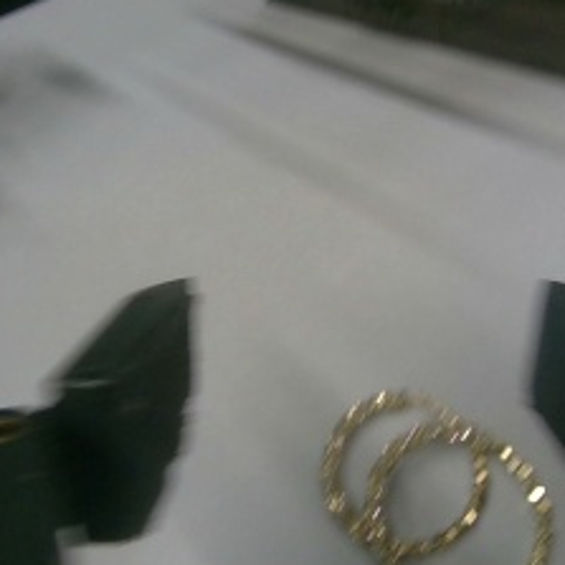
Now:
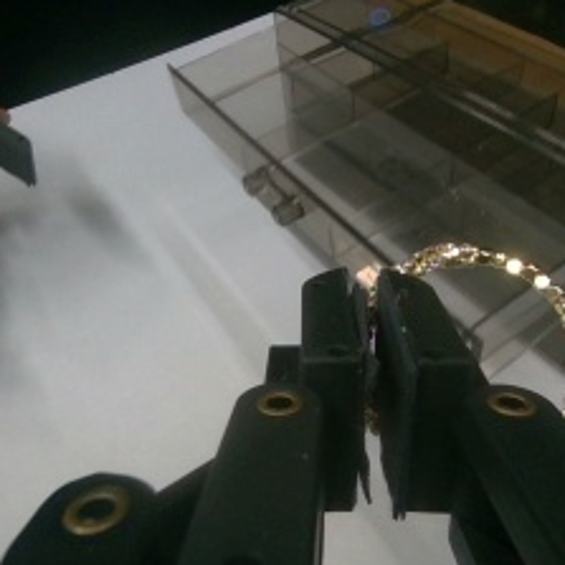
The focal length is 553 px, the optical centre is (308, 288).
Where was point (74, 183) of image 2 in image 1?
[43, 63]
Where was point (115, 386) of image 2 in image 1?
[106, 190]
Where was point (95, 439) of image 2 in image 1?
[90, 233]
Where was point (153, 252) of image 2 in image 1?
[131, 91]
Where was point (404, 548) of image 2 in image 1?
[433, 243]
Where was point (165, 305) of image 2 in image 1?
[149, 125]
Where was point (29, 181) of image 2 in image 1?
out of view
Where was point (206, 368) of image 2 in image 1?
[199, 159]
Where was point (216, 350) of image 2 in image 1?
[207, 144]
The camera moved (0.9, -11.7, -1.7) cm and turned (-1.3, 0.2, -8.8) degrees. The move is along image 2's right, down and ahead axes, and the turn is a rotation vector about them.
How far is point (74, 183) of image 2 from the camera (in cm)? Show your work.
In image 1: (43, 63)
Lens distortion: small
Without the rotation = (43, 63) rotated by (1.3, -0.2, 8.8) degrees = (77, 9)
Shift in y = 9 - 183 = -174 px
Pixels from centre = 9 - 288 = -279 px
Depth = (focal length · move down - pixels from centre · move ahead) / shift = (553 · (-11.7) - (-279) · (-1.7)) / (-174) = (-6470.1 - 474.3) / (-174) = -6944.4 / (-174) = 39.9 cm
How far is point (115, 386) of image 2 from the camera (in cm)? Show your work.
In image 1: (106, 190)
Lens distortion: small
Without the rotation = (106, 190) rotated by (1.3, -0.2, 8.8) degrees = (121, 147)
Shift in y = 147 - 386 = -239 px
Pixels from centre = 147 - 288 = -141 px
Depth = (focal length · move down - pixels from centre · move ahead) / shift = (553 · (-11.7) - (-141) · (-1.7)) / (-239) = (-6470.1 - 239.7) / (-239) = -6709.8 / (-239) = 28.1 cm
